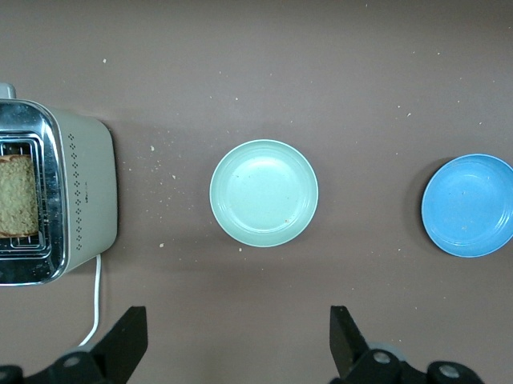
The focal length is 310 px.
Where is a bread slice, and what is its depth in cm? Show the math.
Location: (18, 199)
Opposite edges: (19, 154), (19, 237)
Size in the image = 237 - 154 = 83 px
Physical size: about 10.7 cm
Distance = focal length * physical size / size in the image = 310 * 10.7 / 83 = 40.0 cm
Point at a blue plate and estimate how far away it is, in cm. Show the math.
Location: (467, 202)
Opposite edges: (467, 155), (467, 257)
Size in the image = 257 - 155 = 102 px
Physical size: about 19.3 cm
Distance = focal length * physical size / size in the image = 310 * 19.3 / 102 = 58.7 cm
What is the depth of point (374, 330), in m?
0.622
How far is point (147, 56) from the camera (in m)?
0.558
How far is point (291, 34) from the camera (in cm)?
55.9
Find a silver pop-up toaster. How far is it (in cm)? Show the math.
Location: (68, 146)
Opposite edges: (58, 110), (58, 277)
Size in the image = 277 - 110 = 167 px
Physical size: about 23.0 cm
Distance = focal length * physical size / size in the image = 310 * 23.0 / 167 = 42.7 cm
